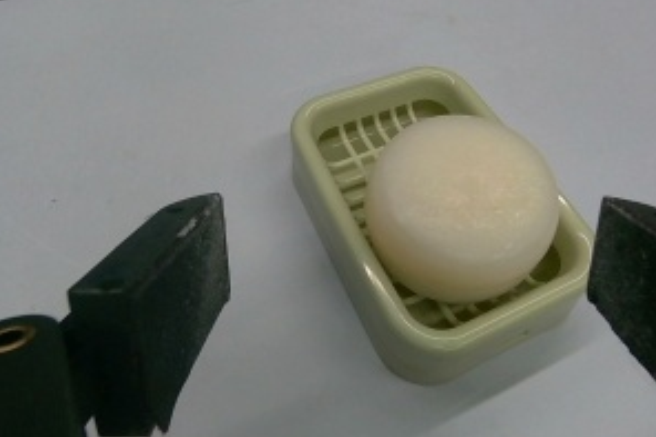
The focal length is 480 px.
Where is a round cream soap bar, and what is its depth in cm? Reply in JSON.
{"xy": [462, 205], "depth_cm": 15.6}
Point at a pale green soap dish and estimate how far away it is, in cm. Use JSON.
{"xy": [329, 138], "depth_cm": 21.4}
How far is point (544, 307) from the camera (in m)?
0.160
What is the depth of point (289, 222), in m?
0.209
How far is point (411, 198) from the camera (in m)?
0.158
